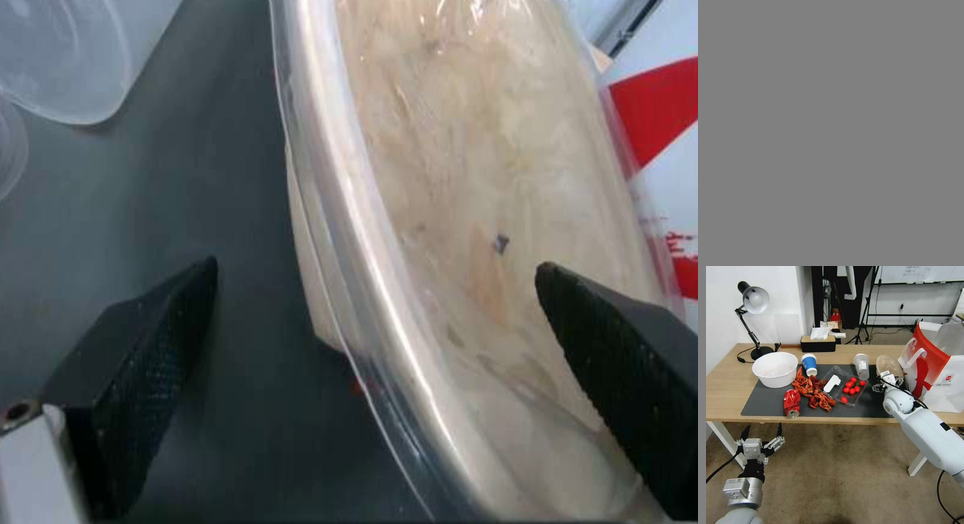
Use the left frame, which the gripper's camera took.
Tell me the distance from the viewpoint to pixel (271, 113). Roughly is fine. 157 millimetres
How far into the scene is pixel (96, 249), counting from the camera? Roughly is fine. 114 millimetres
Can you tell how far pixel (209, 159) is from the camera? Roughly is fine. 139 millimetres
